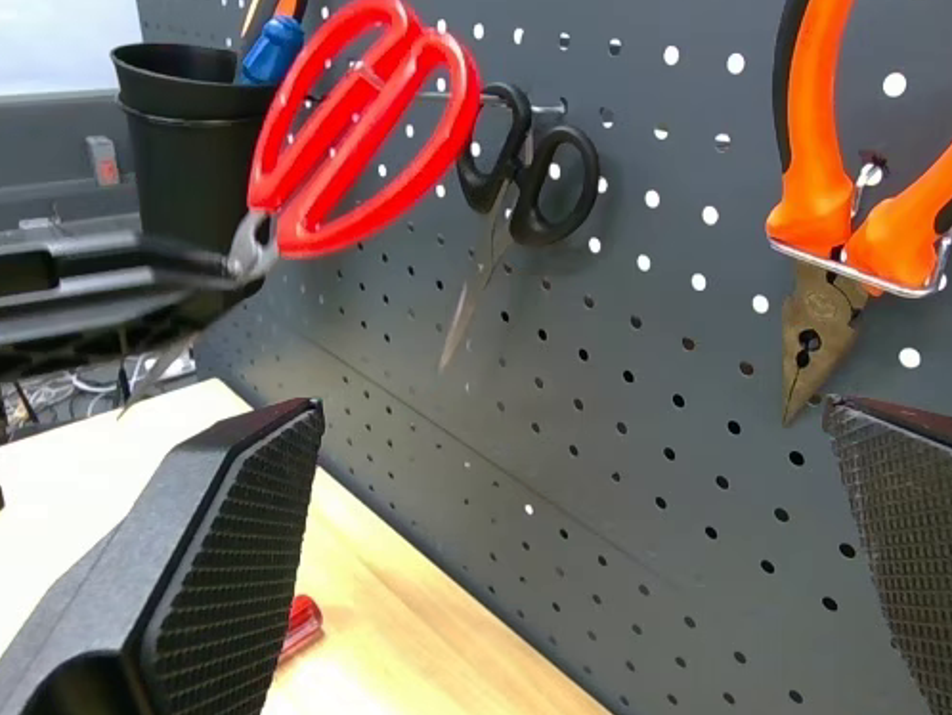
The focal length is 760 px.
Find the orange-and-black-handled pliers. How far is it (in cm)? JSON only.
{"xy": [891, 255], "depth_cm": 18.6}
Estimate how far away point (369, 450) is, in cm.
48.8
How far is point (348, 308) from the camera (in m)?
0.45
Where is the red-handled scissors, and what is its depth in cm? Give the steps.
Position in the image: (301, 178)
Endpoints: (276, 259), (430, 29)
Size in the image = sqrt((430 - 276)^2 + (259 - 29)^2) = 277 px
Physical size: about 8.3 cm
Depth = focal length * physical size / size in the image = 760 * 8.3 / 277 = 22.8 cm
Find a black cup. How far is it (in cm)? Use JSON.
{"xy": [194, 121], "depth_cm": 34.2}
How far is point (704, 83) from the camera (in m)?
0.23
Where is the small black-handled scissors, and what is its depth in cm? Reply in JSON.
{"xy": [520, 165], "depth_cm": 28.6}
